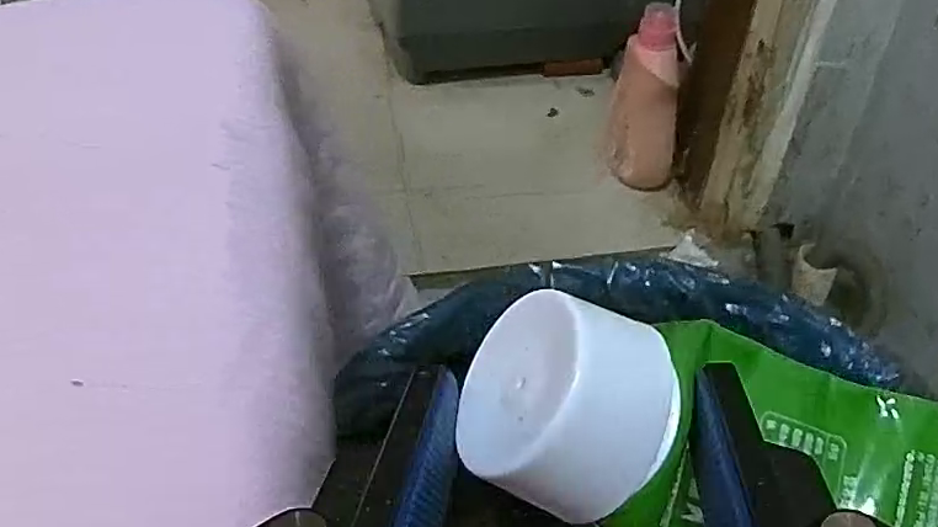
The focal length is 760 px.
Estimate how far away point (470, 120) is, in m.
1.049
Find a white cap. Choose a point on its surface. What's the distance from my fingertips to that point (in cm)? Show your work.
Where the fingertips would meet: at (565, 391), depth ≈ 13.1 cm
White cap: at (573, 389), depth ≈ 10.2 cm
Ahead = object depth - fingertip depth = 10.2 - 13.1 = -2.9 cm
Right of the fingertips ≈ 0.1 cm
Down from the fingertips ≈ -0.8 cm
Total distance = √(ahead² + right² + down²) = √((-2.9)² + 0.1² + (-0.8)²) = 3.0 cm
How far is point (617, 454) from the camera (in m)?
0.102
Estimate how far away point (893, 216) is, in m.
0.777
